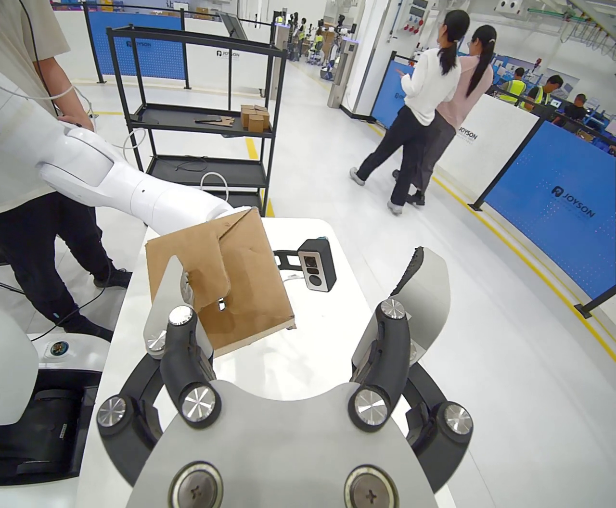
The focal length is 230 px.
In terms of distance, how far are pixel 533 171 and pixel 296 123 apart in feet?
9.57

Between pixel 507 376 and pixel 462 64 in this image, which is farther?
pixel 462 64

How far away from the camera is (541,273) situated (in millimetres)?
1945

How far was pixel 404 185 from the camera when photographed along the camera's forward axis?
6.729 feet

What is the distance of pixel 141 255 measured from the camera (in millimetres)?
610

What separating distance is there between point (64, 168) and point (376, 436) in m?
0.53

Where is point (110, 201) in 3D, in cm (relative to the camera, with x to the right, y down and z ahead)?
(-31.5, -8.1, 40.8)

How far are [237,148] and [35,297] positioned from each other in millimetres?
2199

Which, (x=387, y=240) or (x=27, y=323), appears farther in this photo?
(x=387, y=240)

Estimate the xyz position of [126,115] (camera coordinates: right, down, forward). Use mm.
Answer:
(-853, -691, 1193)

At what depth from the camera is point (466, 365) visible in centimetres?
125.0

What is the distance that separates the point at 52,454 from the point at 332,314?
0.77 metres

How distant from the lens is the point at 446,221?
2271mm

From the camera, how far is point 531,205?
2111 mm

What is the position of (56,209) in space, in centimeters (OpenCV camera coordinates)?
(-68.3, -11.2, 66.8)

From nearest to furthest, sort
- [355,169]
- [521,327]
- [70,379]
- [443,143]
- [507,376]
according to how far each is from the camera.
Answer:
[70,379] < [507,376] < [521,327] < [443,143] < [355,169]

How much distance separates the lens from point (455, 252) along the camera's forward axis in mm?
1941

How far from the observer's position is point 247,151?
2.52 meters

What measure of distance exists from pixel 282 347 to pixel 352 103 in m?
4.56

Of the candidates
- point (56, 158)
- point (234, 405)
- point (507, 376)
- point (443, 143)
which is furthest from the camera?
point (443, 143)

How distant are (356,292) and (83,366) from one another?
80.0 centimetres

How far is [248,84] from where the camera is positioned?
3604mm

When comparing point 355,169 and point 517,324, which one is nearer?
point 517,324
